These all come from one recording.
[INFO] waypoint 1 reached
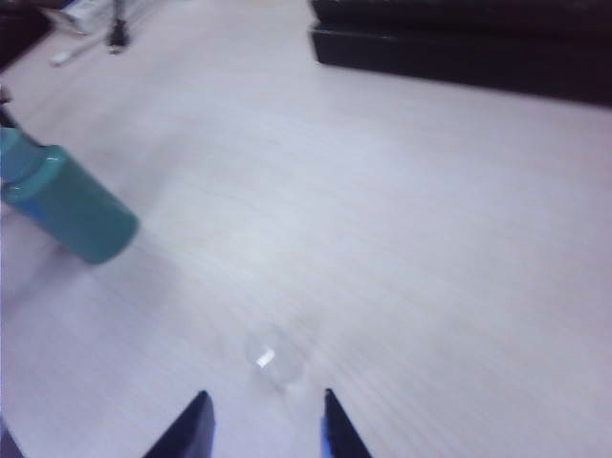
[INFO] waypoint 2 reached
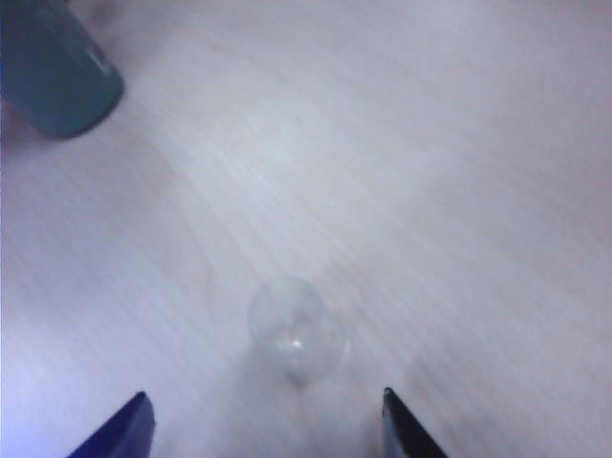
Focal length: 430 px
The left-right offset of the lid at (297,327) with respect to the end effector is 0.4 cm right.
